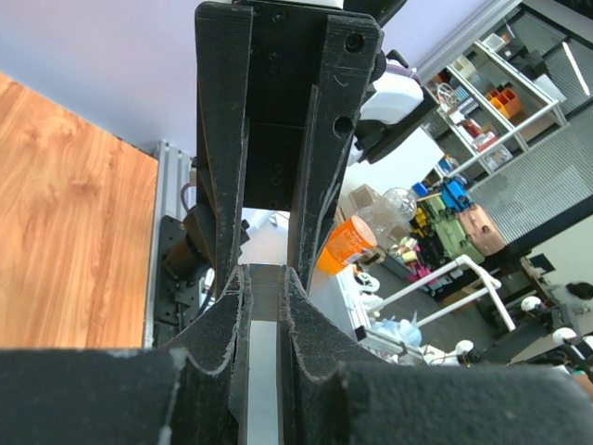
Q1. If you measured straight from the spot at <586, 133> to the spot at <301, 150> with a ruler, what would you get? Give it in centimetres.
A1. 491 centimetres

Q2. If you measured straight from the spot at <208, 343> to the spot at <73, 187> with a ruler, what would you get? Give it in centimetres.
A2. 57 centimetres

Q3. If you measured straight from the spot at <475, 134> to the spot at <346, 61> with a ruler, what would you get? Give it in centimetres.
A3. 486 centimetres

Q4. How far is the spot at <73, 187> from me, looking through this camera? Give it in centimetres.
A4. 56 centimetres

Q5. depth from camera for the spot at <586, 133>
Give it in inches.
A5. 162 inches

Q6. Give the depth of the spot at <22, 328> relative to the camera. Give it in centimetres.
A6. 39 centimetres

